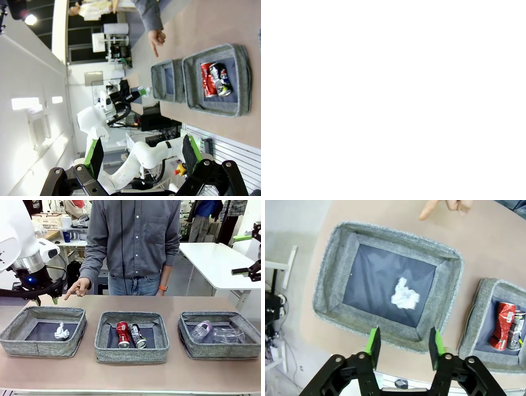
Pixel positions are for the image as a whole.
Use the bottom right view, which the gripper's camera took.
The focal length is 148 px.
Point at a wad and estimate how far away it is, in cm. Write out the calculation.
Position in the image: (405, 294)
Edges: (395, 289), (419, 301)
Apparent size = sqrt((419 - 395)^2 + (301 - 289)^2) = 27 px
True size ≈ 6.4 cm
Depth = focal length * true size / apparent size = 148 * 6.4 / 27 = 35.1 cm
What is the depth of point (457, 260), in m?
0.281
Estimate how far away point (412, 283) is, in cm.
35.4
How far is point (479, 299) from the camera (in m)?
0.314
